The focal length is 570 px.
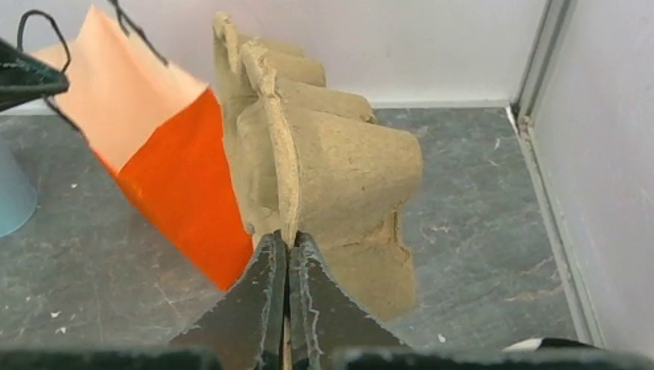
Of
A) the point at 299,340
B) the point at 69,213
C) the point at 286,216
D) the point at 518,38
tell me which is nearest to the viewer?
the point at 299,340

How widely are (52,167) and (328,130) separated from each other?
777mm

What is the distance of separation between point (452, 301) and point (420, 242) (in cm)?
8.8

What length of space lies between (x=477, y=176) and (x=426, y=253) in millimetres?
148

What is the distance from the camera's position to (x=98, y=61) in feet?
1.599

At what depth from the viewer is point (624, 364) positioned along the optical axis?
0.034 metres

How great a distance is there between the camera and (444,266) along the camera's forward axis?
70.1 centimetres

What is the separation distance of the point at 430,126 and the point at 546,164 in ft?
0.554

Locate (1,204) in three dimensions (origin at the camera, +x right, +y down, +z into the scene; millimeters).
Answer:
(-417, 25, 707)

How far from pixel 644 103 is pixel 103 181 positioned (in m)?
0.673

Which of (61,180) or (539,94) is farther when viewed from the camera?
(539,94)

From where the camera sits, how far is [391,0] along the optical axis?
0.776 m

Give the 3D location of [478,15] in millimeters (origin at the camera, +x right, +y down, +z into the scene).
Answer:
(208, -234, 796)

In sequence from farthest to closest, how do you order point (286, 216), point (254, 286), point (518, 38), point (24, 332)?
point (518, 38) → point (24, 332) → point (286, 216) → point (254, 286)

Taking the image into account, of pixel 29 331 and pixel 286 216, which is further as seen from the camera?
pixel 29 331

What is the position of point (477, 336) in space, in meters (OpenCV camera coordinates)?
(0.166, 0.167, 0.643)

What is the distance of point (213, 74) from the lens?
0.868m

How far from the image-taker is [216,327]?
0.276 ft

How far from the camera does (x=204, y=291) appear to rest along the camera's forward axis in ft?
2.239

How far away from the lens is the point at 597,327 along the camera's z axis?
0.649 meters

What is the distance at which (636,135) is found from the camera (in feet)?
1.969

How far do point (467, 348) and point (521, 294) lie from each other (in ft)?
0.323

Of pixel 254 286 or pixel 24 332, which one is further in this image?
pixel 24 332
